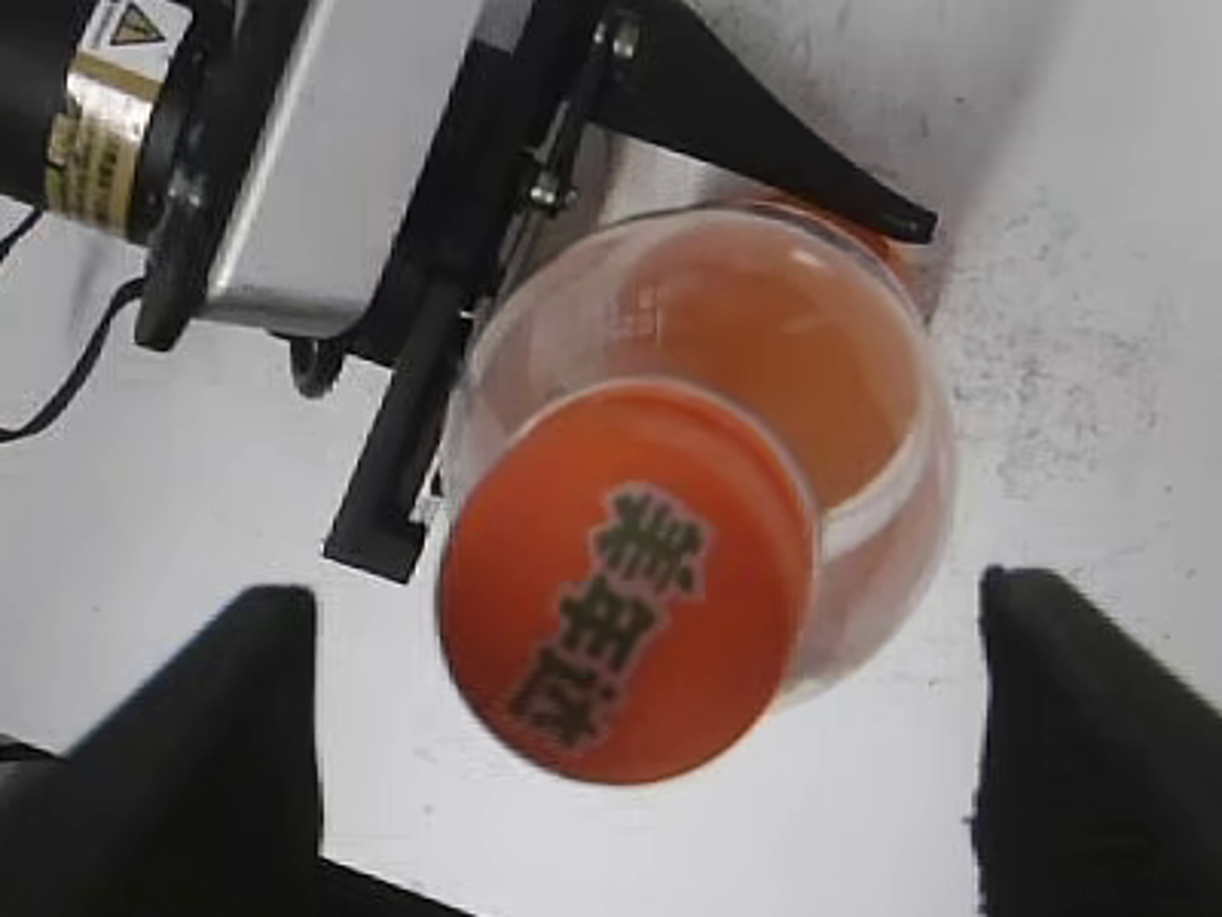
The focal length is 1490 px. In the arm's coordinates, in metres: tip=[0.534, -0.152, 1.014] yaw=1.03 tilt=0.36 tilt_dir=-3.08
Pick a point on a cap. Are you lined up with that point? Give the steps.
Cap: at (621, 579)
Spot straight below the gripper: (649, 697)
Error right in the picture ~ 0.000 m
Error up in the picture ~ 0.012 m
Picture right, in the arm's axes = (cos(yaw), sin(yaw)) = (cos(1.03), sin(1.03)) = (0.515, 0.857)
Picture up, in the arm's axes = (-sin(yaw), cos(yaw)) = (-0.857, 0.515)
Move = error right * picture right + error up * picture up = 0.000 * (0.515, 0.857) + 0.012 * (-0.857, 0.515) = (-0.010, 0.006) m
New position = tip + move = (0.534, -0.152) + (-0.010, 0.006) = (0.524, -0.146) m
Distance to move = sqrt((-0.010)**2 + 0.006**2) = 0.012 m
Lined up (within 0.02 m)? 0.012 < 0.02, so yes
